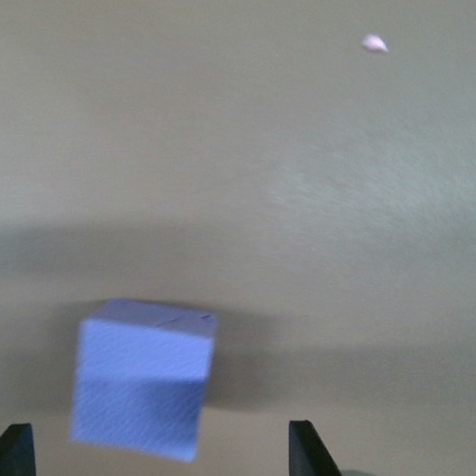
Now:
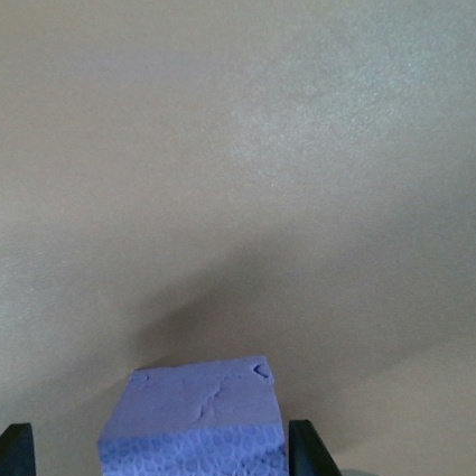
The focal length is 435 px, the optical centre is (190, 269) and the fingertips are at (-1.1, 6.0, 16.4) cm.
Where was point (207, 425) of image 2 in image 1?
[164, 328]
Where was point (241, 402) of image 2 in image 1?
[189, 326]
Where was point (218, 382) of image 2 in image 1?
[176, 316]
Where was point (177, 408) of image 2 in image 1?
[144, 318]
